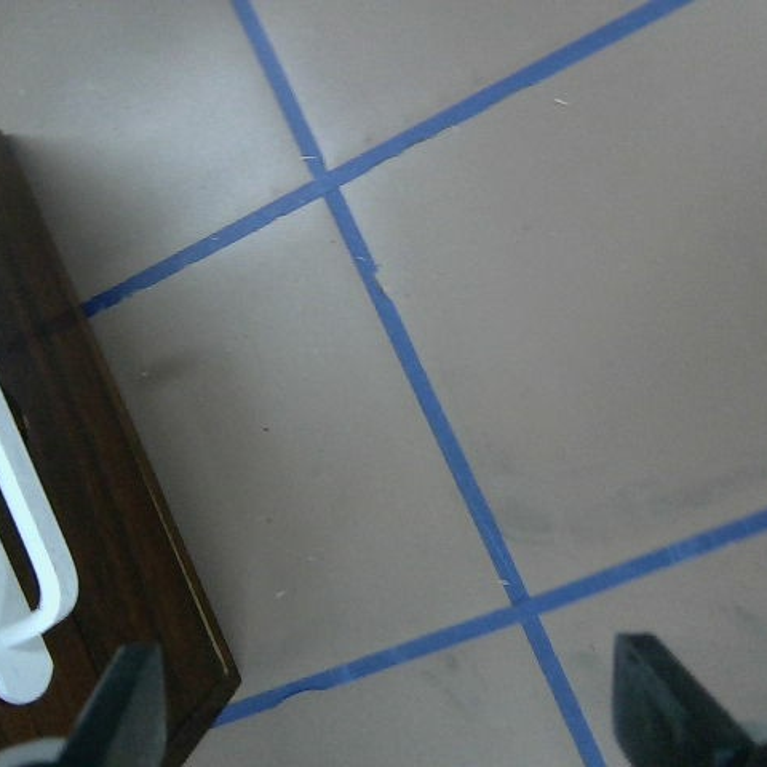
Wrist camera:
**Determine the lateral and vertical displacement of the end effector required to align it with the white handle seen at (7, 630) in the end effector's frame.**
0.127 m to the left / 0.039 m down

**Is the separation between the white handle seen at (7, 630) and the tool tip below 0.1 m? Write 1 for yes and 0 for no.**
0

